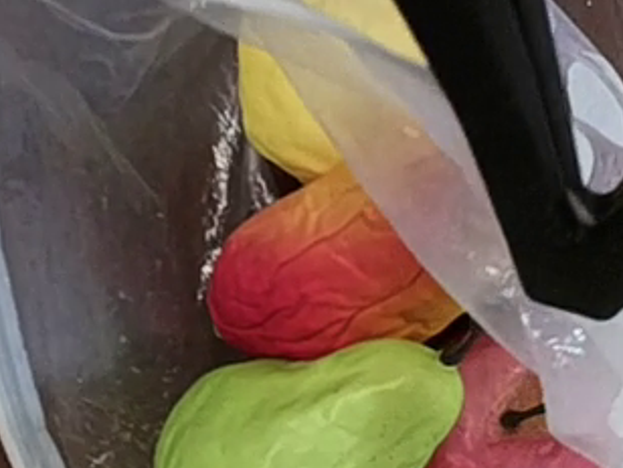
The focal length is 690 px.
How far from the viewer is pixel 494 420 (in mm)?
188

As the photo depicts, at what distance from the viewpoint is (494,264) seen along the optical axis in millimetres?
144

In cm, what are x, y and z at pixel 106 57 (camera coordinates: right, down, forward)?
(-7.9, -6.8, 25.1)

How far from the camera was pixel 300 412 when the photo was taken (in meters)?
0.16

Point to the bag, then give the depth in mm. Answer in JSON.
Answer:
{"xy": [75, 242], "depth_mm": 238}

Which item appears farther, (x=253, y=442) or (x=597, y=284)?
(x=253, y=442)

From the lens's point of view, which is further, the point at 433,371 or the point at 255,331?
the point at 255,331

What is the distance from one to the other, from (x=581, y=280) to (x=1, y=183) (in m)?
0.20

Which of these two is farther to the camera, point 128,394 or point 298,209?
point 128,394

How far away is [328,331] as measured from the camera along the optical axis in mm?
175

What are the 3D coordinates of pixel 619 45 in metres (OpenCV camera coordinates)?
(0.204, -0.121, 0.410)

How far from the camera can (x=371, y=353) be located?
0.16 meters

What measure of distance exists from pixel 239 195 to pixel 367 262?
106mm

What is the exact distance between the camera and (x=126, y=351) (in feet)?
0.79

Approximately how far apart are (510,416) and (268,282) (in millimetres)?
80

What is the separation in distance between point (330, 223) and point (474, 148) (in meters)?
0.09

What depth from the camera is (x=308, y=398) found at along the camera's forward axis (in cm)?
15.8

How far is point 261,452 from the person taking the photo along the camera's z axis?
0.15 meters
